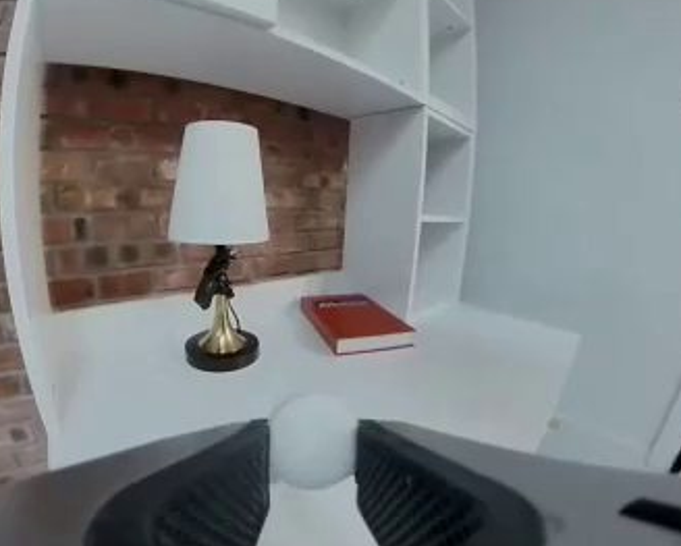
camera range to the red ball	red ball not found
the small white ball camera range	101 mm
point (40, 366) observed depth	253 mm
